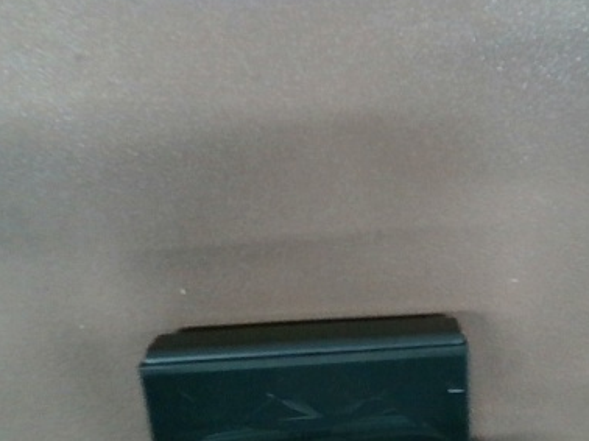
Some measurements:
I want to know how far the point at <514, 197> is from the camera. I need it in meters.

About 0.131 m.

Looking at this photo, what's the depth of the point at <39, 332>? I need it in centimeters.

That's 15.2 cm.

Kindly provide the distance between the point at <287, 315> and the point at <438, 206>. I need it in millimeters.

The distance is about 44 mm.

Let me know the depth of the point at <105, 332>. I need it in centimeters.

15.0 cm.

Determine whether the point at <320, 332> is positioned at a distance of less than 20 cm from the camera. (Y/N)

Y

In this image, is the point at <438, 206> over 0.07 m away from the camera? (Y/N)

Y

